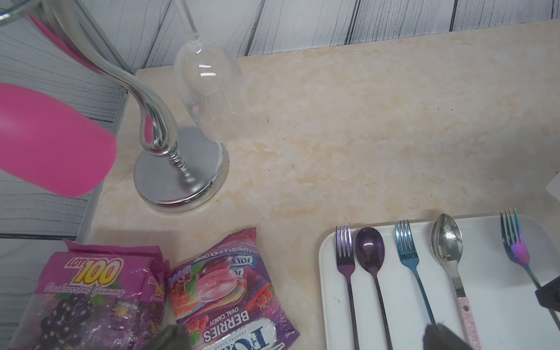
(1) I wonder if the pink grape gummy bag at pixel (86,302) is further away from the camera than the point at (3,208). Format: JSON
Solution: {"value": false}
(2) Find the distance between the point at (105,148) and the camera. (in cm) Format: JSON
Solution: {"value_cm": 28.8}
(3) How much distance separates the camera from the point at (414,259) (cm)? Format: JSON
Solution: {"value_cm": 30.6}
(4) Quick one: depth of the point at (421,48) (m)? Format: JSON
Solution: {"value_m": 0.518}
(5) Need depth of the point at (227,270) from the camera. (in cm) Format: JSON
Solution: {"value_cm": 30.4}
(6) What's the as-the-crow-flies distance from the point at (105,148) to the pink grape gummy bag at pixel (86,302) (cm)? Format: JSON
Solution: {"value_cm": 15.6}
